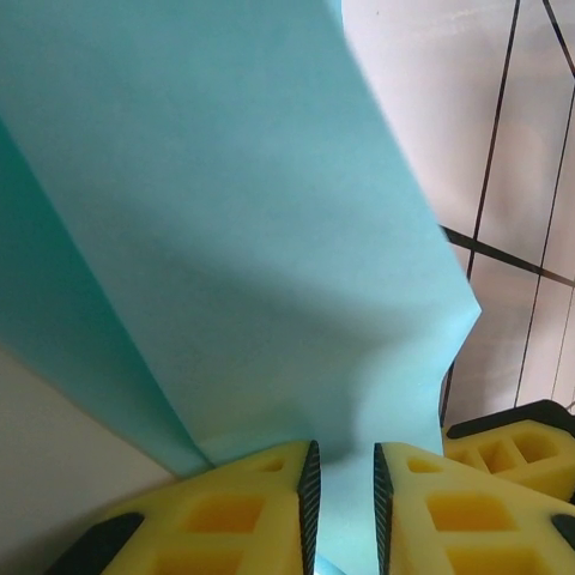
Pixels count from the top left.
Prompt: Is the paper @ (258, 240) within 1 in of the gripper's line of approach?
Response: no

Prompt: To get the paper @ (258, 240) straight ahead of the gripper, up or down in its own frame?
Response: up

